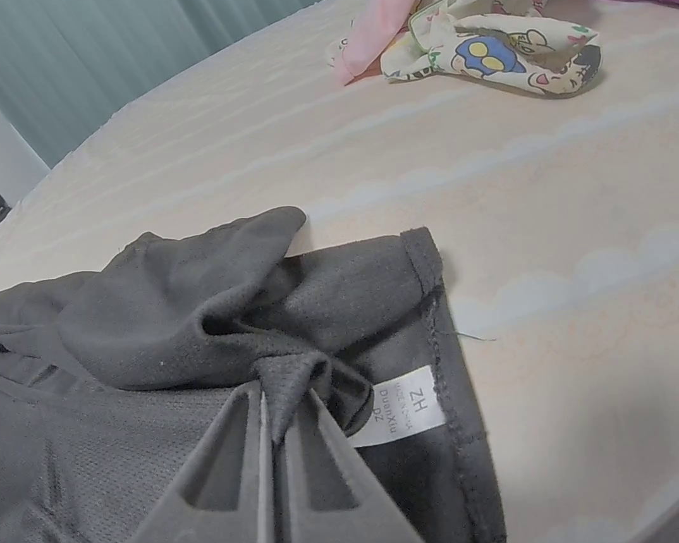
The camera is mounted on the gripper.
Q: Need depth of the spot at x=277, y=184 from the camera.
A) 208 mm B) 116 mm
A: A
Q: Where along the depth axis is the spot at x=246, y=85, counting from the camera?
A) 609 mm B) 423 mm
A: B
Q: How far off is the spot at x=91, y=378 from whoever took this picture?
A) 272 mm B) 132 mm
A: B
